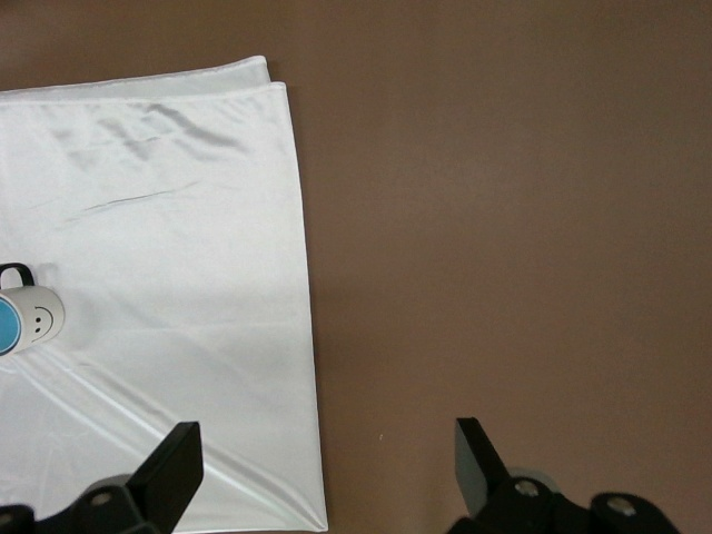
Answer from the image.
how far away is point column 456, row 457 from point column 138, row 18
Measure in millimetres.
The 3D distance between point column 138, row 18 and point column 456, row 457 comes to 711 mm.
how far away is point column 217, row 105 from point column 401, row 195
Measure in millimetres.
The 3D distance between point column 401, row 195 and point column 217, row 105 comes to 291 mm.
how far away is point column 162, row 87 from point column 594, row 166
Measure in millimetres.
The 3D distance between point column 594, row 166 and point column 162, row 87 comes to 623 mm.
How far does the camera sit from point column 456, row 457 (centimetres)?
From the lens, point column 456, row 457 is about 14.9 cm away.
